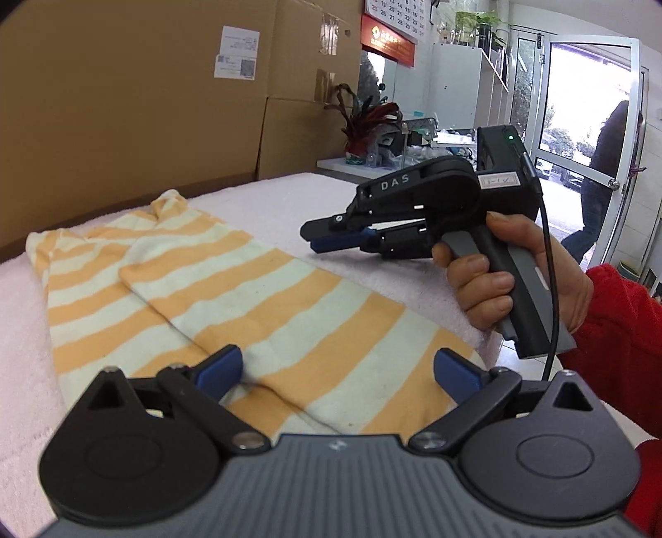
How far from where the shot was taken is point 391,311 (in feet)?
0.647

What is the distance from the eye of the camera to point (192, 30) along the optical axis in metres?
0.294

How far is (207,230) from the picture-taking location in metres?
0.278

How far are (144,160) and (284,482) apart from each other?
1.457 ft

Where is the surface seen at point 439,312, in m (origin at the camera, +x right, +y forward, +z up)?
(0.071, 0.213, -0.027)

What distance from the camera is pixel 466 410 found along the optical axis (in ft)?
0.228

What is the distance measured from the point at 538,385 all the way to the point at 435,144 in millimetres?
580

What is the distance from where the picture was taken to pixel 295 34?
0.441 m

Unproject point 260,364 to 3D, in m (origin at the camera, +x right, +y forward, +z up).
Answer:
(-0.039, 0.145, -0.044)

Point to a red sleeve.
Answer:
(621,331)

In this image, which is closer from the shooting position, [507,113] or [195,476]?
[195,476]

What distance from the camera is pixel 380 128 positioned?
60.5 cm

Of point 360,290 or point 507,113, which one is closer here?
point 360,290

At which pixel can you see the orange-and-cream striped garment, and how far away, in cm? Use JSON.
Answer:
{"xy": [248, 298], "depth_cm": 19.5}

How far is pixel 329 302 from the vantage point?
0.201 m

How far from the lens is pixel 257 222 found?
0.332 m

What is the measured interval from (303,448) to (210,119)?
482 millimetres

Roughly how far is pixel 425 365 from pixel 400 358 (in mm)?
14

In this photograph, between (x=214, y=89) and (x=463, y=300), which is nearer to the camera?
(x=463, y=300)
